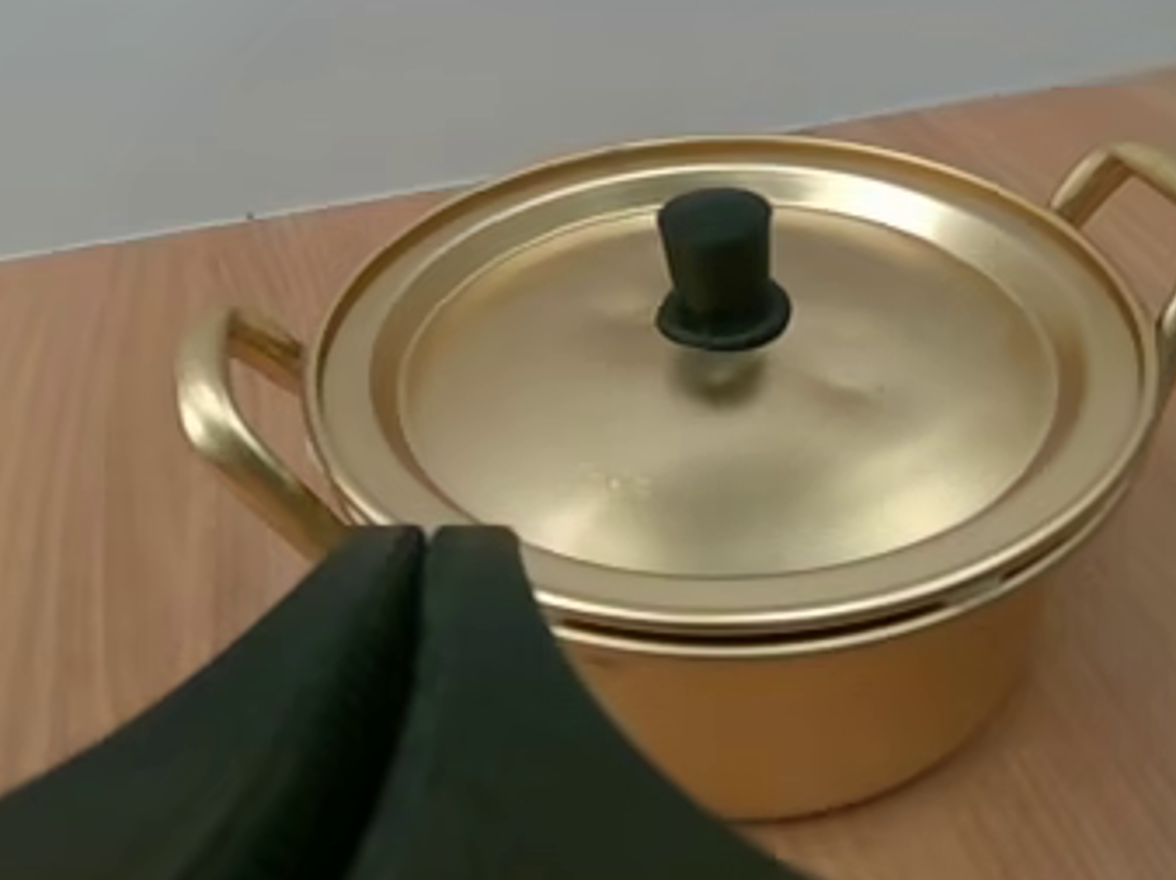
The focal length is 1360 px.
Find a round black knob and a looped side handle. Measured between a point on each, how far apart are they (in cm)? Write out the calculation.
Round black knob: pixel (728, 307), depth ~ 26.5 cm
Looped side handle: pixel (231, 335), depth ~ 27.0 cm
Offset across the image ~ 9.9 cm
Depth offset = 27.0 - 26.5 = 0.5 cm
Straight-line distance = sqrt(offset across the image**2 + depth offset**2) = sqrt(9.9**2 + 0.5**2) = 9.9 cm
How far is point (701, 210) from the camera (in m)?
0.269
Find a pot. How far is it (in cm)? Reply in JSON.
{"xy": [798, 401], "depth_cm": 25.5}
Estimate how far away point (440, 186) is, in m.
0.506
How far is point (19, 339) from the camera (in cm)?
43.2
